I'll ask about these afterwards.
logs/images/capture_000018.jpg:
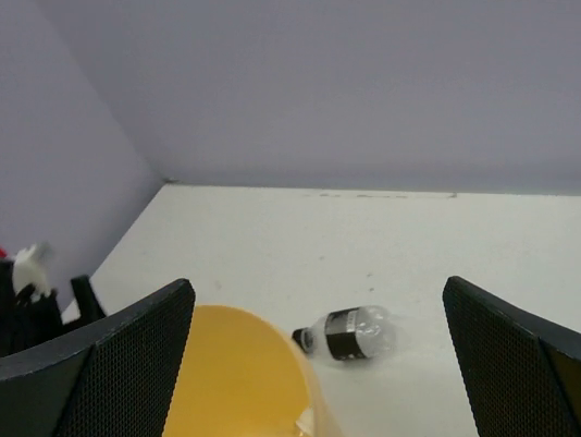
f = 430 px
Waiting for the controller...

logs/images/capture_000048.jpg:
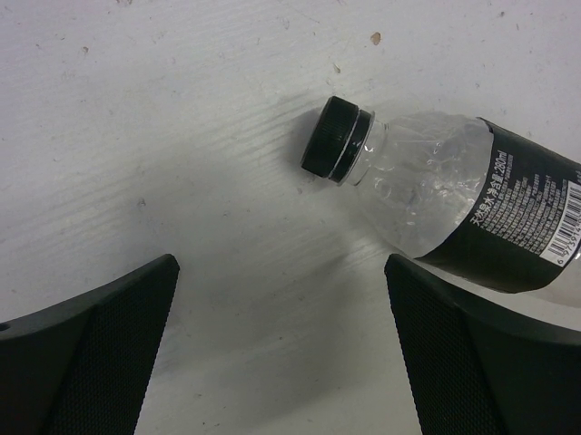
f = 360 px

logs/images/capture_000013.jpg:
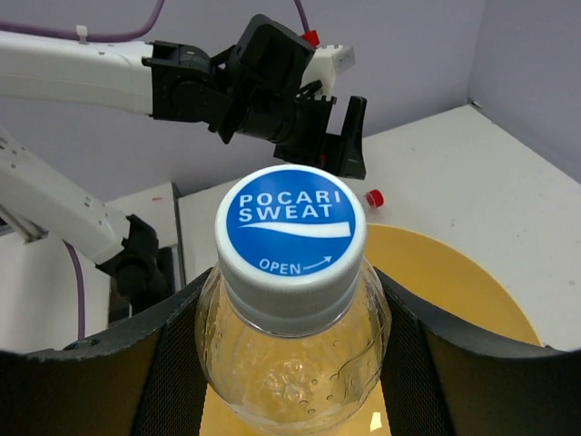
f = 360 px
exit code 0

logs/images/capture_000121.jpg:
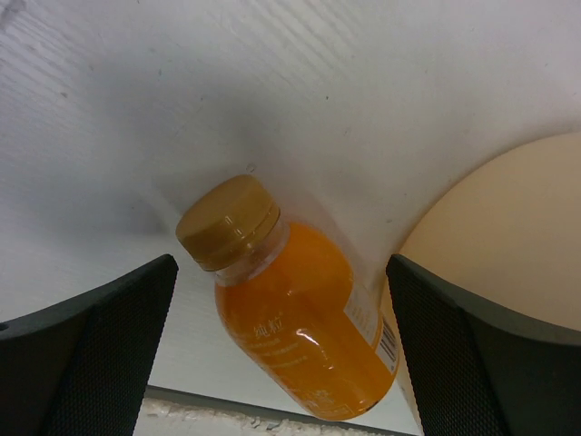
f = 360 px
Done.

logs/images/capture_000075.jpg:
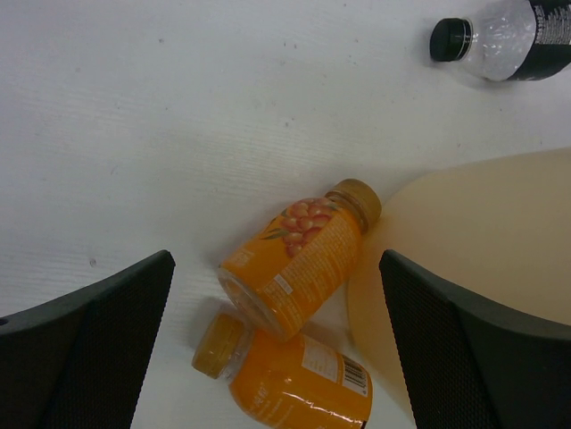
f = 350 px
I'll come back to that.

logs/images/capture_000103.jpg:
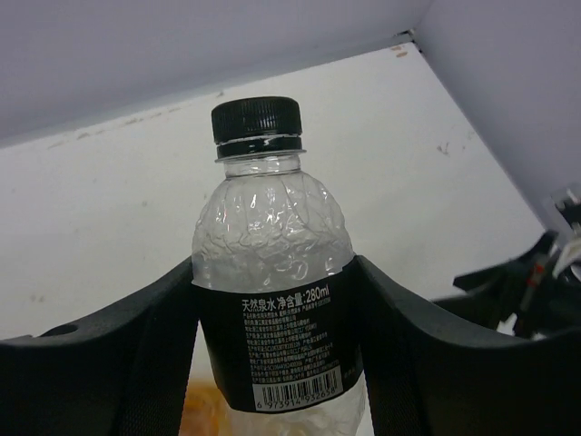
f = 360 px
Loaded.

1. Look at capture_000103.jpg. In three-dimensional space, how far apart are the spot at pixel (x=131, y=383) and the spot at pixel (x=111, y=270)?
0.461 m.
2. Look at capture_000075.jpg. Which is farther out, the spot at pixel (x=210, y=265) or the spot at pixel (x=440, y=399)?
The spot at pixel (x=210, y=265).
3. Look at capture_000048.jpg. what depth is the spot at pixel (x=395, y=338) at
0.180 m.
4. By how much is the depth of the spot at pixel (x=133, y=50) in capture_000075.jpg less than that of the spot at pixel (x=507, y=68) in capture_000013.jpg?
0.498 m.
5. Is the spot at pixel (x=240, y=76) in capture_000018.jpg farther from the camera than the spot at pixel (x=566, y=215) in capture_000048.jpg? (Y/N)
Y.
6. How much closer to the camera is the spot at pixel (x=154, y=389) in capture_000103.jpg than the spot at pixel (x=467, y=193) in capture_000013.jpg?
0.547 m.
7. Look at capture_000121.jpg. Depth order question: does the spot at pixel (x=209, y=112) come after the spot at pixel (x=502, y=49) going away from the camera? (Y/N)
N.
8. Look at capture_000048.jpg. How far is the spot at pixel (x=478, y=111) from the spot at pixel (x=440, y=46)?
0.038 m.
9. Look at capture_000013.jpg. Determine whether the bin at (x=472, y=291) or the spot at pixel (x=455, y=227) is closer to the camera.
The bin at (x=472, y=291).
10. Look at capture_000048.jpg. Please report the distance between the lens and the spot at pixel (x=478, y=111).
0.177 m.
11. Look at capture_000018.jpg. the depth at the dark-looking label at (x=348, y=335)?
0.510 m.
